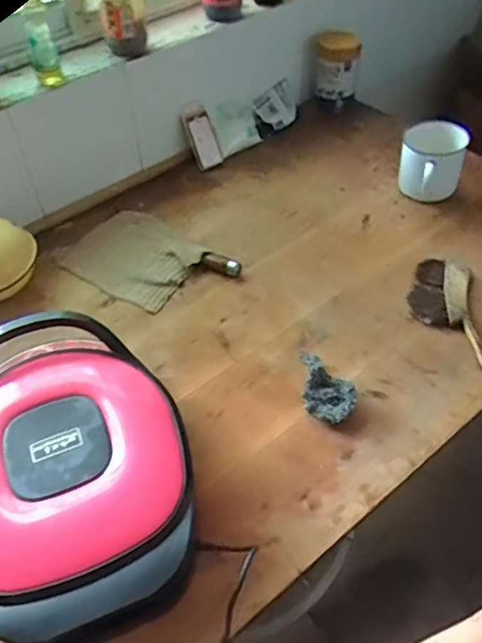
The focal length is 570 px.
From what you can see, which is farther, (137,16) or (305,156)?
(305,156)

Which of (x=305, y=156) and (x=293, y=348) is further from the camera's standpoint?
(x=305, y=156)

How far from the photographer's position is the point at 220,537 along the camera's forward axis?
0.792 metres

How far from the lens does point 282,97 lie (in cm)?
151.1

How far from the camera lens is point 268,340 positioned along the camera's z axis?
3.348 feet

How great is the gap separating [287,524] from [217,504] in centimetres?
10.3

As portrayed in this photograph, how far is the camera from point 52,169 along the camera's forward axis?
1.224 m

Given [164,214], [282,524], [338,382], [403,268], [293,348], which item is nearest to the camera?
[282,524]

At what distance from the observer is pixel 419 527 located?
177.6 cm

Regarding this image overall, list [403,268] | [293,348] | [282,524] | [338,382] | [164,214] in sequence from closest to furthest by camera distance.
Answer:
[282,524] → [338,382] → [293,348] → [403,268] → [164,214]

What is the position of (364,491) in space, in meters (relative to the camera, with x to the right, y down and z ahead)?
(0.179, 0.247, 0.848)

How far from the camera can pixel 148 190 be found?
1.329 meters

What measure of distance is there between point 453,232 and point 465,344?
0.281 m

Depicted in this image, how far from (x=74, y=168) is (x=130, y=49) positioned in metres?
0.282

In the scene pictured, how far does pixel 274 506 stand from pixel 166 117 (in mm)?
925

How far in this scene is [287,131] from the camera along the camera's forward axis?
150.9cm

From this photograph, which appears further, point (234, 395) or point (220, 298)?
point (220, 298)

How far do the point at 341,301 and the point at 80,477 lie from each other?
57.6cm

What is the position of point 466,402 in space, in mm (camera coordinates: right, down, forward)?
(356, 127, 921)

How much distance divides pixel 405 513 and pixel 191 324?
43.54 inches

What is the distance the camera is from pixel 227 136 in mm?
1422

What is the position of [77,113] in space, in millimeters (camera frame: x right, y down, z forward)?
(-353, -450, 1210)

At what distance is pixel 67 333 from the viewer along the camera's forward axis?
0.973 metres
